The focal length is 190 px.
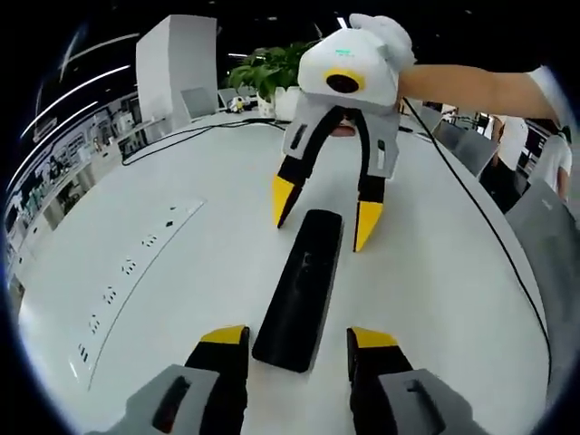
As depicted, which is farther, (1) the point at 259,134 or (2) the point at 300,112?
(1) the point at 259,134

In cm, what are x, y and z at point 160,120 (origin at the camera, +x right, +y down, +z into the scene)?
(-197.9, -158.1, 182.2)

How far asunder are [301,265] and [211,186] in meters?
0.203

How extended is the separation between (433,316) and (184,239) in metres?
0.268

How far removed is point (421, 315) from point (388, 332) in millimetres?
38

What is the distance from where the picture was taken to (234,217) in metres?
0.217

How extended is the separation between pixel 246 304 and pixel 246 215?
111 millimetres

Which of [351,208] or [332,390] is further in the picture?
[351,208]

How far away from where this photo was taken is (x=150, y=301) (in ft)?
0.440

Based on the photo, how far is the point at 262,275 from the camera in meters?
0.163

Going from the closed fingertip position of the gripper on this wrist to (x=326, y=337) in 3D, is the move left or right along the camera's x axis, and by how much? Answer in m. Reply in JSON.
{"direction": "right", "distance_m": 0.022}

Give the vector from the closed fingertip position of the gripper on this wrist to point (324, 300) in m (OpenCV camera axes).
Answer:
(0.021, 0.000, 0.012)

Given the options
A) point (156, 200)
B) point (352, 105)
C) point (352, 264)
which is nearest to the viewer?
point (352, 105)

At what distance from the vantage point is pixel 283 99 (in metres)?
0.478

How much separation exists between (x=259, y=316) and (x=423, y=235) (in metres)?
0.204

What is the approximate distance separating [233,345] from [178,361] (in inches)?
3.07

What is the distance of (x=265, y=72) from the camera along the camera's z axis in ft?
1.148

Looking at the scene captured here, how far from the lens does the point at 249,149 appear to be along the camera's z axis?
371mm

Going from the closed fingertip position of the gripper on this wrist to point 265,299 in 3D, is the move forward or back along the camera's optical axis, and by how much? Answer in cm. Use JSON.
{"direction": "forward", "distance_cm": 2.3}

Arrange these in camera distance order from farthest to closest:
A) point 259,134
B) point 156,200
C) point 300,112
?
1. point 259,134
2. point 156,200
3. point 300,112

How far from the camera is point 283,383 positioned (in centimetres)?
10.1

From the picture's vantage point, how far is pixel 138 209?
23.2cm

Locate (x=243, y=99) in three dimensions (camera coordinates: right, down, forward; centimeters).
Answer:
(-27.9, -65.0, 73.9)

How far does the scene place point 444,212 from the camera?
237 mm

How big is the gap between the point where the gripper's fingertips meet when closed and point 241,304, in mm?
50

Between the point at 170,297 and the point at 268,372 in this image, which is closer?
the point at 268,372

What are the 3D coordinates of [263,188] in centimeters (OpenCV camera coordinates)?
(-5.2, -6.3, 26.1)
